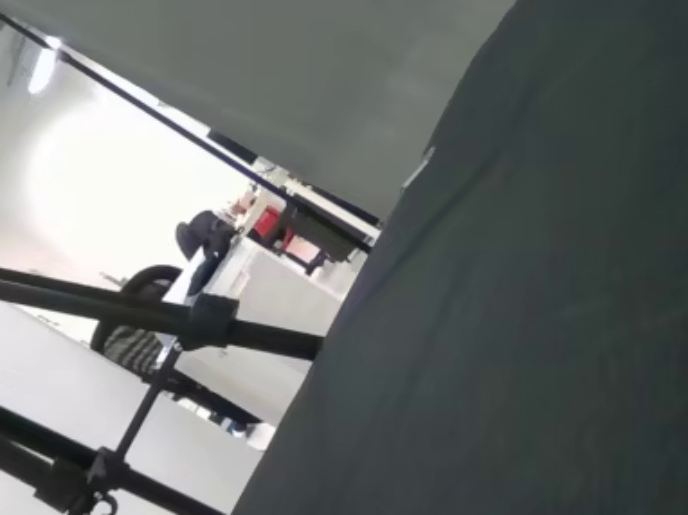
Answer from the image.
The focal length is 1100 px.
**Question:** Please report the distance between the lens and the spot at x=231, y=481. (in centimetres) Digits only.
**Answer:** 209.5

**Question:** Is it the case that the spot at x=177, y=512 is closer to the camera than the spot at x=438, y=449?
**Answer:** no

**Question:** Need the closer of the spot at x=191, y=44 and the spot at x=449, y=191 to the camera.
**Answer:** spot at x=449, y=191

**Question:** Is the spot at x=535, y=470 located more distant from the camera compared to the spot at x=211, y=71?
**Answer:** no

**Question:** What's the as-the-crow-flies distance from the spot at x=231, y=481 to the spot at x=211, y=71? (in centimetres) Digits only.
**Answer:** 80.3

**Question:** I'm wondering how far the spot at x=191, y=44 is from the spot at x=177, y=512. (in centimetres) Digits only.
**Answer:** 92.2

**Question:** Estimate the distance that separates the spot at x=535, y=470 and the spot at x=438, y=449. (in centimetres) Digits only.
**Answer:** 9.0

